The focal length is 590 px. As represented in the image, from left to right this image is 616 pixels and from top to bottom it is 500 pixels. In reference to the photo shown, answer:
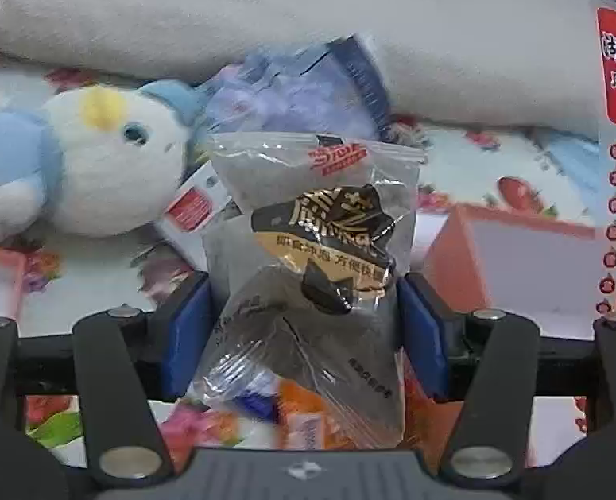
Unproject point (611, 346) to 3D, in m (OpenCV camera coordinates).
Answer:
(0.051, 0.018, 0.092)

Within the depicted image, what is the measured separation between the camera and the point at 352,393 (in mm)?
146

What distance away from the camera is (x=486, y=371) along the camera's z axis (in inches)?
3.45

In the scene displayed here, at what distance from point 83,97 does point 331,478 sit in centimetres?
42.7

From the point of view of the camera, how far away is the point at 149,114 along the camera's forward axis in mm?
447

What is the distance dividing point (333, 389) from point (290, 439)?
259 millimetres

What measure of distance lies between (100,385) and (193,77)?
0.561 m

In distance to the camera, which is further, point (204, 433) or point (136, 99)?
point (136, 99)

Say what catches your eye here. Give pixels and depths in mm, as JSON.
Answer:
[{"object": "grey bag", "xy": [313, 277], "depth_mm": 135}]

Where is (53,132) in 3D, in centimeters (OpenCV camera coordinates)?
(-19.1, -8.3, 41.1)

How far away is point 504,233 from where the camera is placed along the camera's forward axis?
47.9cm

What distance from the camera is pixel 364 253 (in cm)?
14.4

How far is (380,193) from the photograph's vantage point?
15.8 centimetres

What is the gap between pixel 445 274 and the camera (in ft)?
1.501

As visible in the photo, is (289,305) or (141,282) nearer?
(289,305)

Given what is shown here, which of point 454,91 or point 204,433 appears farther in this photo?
point 454,91

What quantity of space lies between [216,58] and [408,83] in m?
0.236

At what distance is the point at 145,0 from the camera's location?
1.938 feet
